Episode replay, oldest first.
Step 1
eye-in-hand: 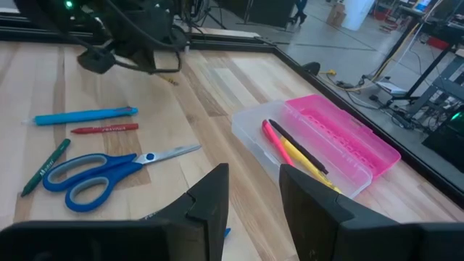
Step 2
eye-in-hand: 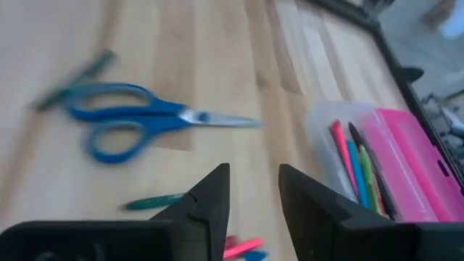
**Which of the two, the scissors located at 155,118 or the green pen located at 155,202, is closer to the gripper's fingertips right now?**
green pen

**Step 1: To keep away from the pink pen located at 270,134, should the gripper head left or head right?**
left

